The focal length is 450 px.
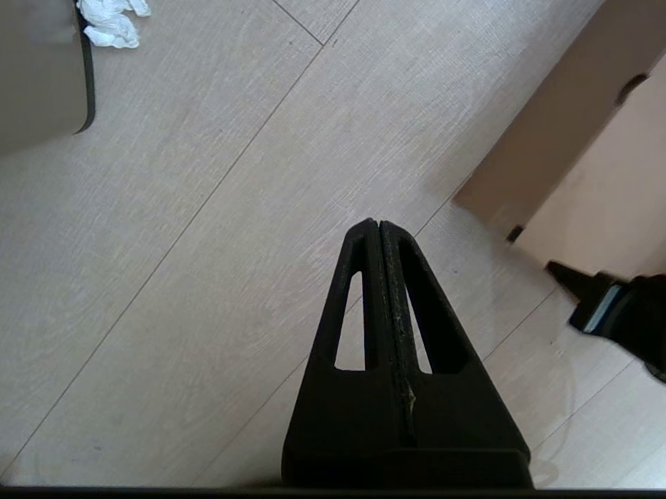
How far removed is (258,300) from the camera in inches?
20.79

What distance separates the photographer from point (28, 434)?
21.59 inches

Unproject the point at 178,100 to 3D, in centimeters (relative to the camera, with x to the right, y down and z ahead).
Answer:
(-14.8, -14.2, 43.2)

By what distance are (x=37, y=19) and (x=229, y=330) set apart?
34.8 cm

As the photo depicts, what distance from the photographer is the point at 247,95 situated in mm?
440

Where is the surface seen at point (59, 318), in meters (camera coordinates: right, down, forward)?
(-0.305, 0.077, 0.501)

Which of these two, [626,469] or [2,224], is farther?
[626,469]

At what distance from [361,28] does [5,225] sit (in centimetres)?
40.2

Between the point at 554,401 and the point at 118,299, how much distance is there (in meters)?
0.631

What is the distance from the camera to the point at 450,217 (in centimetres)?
52.9

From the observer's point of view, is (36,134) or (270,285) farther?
(270,285)

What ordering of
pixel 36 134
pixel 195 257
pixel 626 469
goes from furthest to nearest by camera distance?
1. pixel 626 469
2. pixel 195 257
3. pixel 36 134

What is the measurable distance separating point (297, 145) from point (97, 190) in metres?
0.206

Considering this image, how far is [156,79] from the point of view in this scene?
0.422 metres

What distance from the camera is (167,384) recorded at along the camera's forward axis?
551 millimetres

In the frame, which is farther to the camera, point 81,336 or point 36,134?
point 81,336

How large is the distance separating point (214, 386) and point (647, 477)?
0.785m

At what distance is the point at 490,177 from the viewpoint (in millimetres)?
480

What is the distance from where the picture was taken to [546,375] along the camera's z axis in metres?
0.657

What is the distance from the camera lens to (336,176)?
1.597 ft

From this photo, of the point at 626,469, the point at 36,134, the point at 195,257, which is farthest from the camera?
the point at 626,469

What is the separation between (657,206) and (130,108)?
62.7 centimetres

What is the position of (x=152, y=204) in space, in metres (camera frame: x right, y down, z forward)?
(-0.187, -0.046, 0.467)
